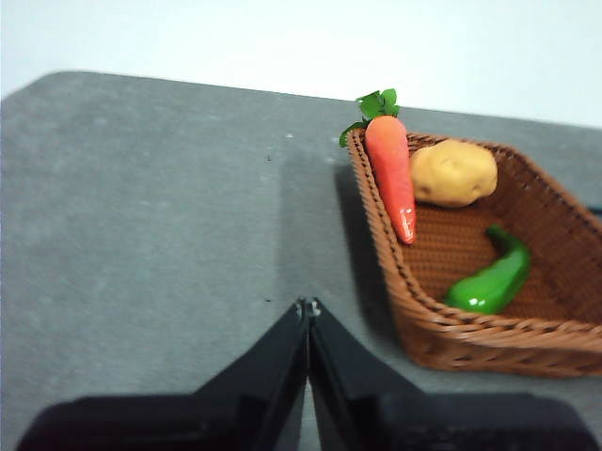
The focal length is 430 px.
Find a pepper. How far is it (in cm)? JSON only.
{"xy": [494, 278], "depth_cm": 29.6}
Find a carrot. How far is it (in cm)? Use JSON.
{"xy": [392, 175], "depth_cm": 38.9}
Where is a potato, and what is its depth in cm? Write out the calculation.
Position in the image: (453, 173)
Opposite edges: (453, 139), (453, 207)
Apparent size = 207 - 139 = 68 px
Real size ~ 6.7 cm
Distance from the camera = focal length * real size / apparent size = 430 * 6.7 / 68 = 42.4 cm
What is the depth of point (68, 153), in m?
0.438
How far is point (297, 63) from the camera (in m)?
0.713
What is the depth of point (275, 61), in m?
0.708
